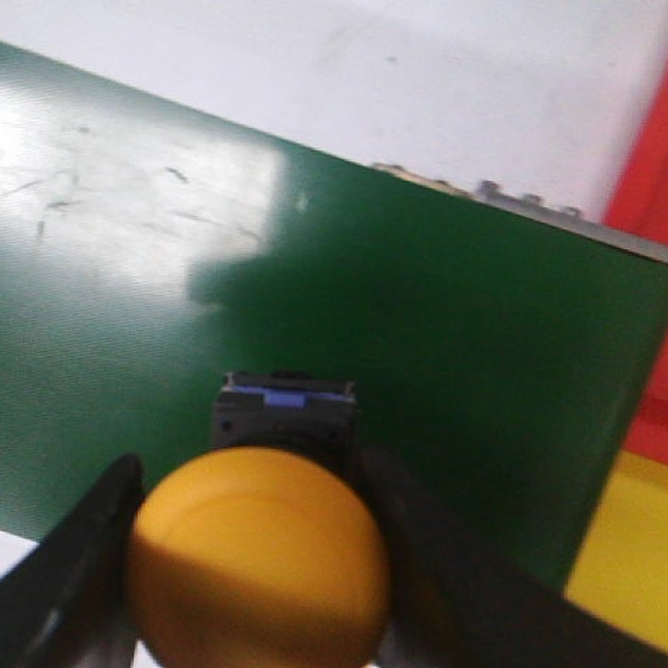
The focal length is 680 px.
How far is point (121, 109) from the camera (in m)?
0.215
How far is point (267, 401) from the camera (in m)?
0.118
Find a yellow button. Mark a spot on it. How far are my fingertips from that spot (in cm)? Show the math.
Where the fingertips would meet: at (261, 505), depth ≈ 11.7 cm
Yellow button: at (258, 569), depth ≈ 8.6 cm
Forward = object depth - fingertip depth = 8.6 - 11.7 = -3.1 cm
Right of the fingertips ≈ -0.1 cm
Down from the fingertips ≈ 0.0 cm
Total distance = √(forward² + right² + down²) = √((-3.1)² + (-0.1)² + 0.0²) = 3.1 cm
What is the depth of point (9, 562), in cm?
29.7
